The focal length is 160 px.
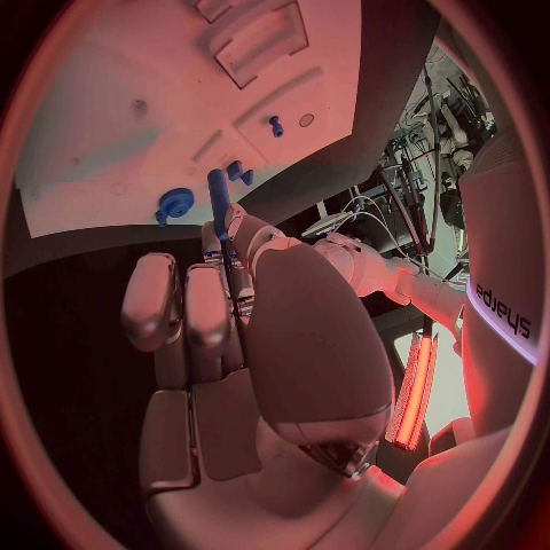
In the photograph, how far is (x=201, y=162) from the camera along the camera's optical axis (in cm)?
17.7

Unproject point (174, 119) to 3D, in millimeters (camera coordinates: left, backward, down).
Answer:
(95, -104, -122)

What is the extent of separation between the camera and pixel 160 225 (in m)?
0.233

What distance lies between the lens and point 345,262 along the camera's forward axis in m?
0.296

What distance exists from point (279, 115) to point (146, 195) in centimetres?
20.7

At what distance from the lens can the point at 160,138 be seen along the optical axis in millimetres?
112

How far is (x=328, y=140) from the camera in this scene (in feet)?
0.772

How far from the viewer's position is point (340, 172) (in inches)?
16.00

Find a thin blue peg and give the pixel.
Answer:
[218,198]

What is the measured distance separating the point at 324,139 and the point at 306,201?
34.5 centimetres

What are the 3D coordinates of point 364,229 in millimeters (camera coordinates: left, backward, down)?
(-1016, -1465, -390)

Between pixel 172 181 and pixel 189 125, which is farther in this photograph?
pixel 172 181

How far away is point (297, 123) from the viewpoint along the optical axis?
6.79 inches

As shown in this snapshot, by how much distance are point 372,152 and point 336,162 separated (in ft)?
0.420

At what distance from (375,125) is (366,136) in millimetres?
36

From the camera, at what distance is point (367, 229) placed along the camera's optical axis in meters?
1.434

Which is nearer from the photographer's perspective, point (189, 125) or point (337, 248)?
point (189, 125)
